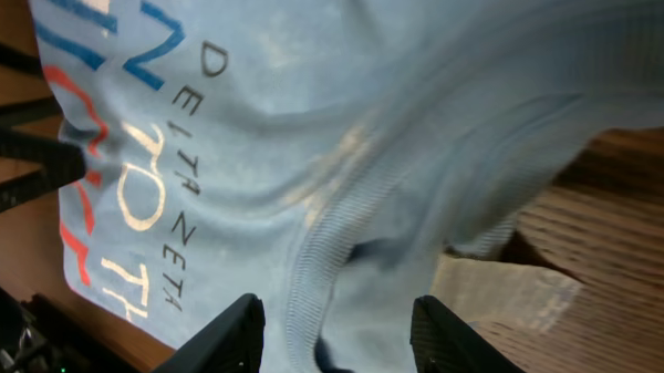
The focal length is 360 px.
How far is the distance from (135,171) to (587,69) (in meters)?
0.202

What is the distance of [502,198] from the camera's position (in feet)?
0.387

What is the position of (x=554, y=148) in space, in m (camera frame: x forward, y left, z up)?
(0.106, -0.067, 0.011)

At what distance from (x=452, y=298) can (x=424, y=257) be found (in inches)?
0.81

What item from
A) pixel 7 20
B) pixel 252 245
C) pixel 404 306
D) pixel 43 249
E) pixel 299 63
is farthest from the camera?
pixel 43 249

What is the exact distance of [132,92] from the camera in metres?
0.172

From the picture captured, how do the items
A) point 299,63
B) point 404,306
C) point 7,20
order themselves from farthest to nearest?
1. point 7,20
2. point 404,306
3. point 299,63

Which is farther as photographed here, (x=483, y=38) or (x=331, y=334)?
(x=331, y=334)

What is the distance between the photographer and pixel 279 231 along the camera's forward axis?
0.538ft

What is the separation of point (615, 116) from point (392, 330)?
11.8 centimetres

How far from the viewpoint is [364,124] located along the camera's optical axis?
0.128 metres

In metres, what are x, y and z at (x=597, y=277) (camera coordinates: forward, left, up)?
(0.112, -0.084, -0.029)

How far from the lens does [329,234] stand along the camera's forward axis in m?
0.149

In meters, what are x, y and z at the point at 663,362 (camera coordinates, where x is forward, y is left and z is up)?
(0.111, -0.104, -0.055)

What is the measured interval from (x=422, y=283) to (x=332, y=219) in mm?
44

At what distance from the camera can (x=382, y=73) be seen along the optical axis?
0.118 m

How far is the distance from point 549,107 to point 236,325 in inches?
4.04

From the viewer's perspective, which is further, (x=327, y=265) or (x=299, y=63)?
(x=327, y=265)

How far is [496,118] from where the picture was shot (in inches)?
4.39

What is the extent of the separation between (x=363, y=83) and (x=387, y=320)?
0.337 ft

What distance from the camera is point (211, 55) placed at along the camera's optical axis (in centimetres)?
14.5

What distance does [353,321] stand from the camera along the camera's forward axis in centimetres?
16.6

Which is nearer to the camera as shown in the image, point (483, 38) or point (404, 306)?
point (483, 38)
